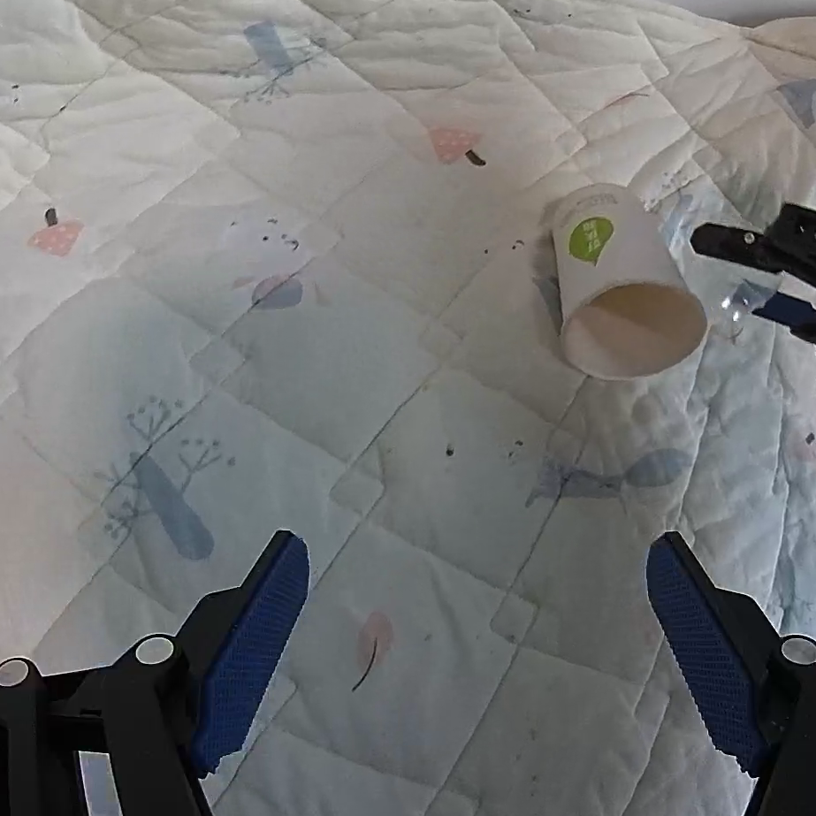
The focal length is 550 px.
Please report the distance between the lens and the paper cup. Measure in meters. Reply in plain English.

Around 0.270 metres.

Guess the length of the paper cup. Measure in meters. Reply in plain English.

Best guess, 0.101 metres.

